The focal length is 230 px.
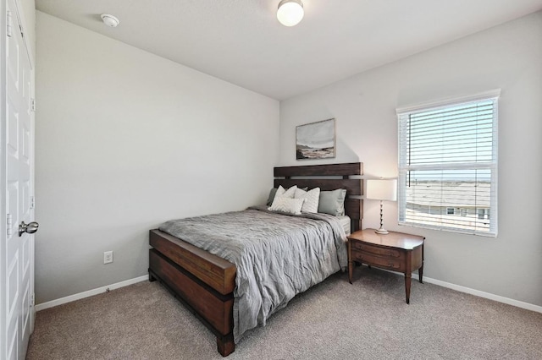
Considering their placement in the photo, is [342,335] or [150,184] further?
[150,184]

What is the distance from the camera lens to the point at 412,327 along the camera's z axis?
183 centimetres

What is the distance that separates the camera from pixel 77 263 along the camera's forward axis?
2.25 meters

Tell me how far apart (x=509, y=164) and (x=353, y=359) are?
2.22m

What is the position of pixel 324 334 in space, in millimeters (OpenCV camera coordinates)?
(403, 1159, 1755)

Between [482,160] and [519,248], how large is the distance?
850mm

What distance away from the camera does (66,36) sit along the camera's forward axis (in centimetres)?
218

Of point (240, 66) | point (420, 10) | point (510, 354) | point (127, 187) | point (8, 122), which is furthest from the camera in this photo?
point (240, 66)

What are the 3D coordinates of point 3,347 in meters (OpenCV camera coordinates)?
(-1.06, 0.67, 0.93)

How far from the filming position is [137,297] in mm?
2289

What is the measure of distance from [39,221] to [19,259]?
99 centimetres

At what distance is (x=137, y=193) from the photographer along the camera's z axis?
2.61m

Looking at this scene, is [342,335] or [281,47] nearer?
[342,335]

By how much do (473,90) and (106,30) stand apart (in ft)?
12.1

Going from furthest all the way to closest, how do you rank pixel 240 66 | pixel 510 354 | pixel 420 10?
1. pixel 240 66
2. pixel 420 10
3. pixel 510 354

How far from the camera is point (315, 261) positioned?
233 cm

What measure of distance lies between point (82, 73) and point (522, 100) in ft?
13.5

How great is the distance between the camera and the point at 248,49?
2639 mm

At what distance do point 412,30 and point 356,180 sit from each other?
5.61ft

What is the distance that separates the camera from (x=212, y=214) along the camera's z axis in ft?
10.8

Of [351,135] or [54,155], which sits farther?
[351,135]

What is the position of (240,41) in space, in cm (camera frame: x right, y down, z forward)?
(-33, -148, 249)

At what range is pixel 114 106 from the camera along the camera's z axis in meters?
2.46
